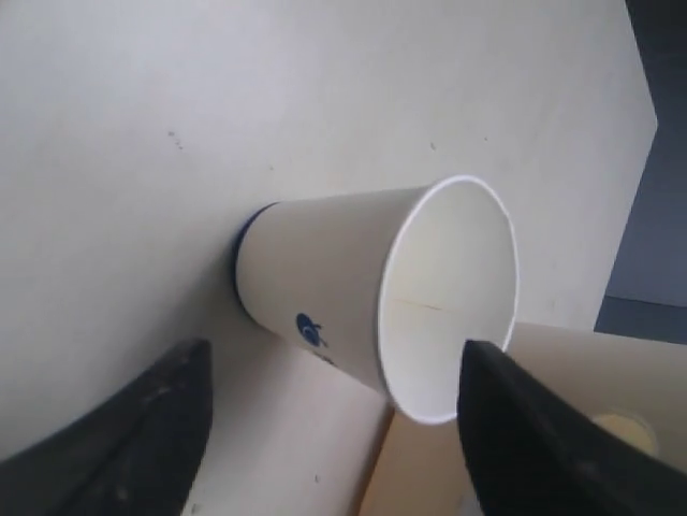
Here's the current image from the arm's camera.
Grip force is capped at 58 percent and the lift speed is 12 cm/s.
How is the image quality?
Dim and somewhat soft, with blurry gripper fingers
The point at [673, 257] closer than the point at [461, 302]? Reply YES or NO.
NO
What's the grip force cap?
The grip force is capped at 58 percent.
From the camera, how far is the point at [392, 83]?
26 cm
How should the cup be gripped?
Grip it gently around the sides so its thin wall doesn't crush.
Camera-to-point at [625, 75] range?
50 cm
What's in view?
A cup, a pale surface, dark gripper fingers, and brown and whitish objects at lower right
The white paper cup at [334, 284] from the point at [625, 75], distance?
46 cm
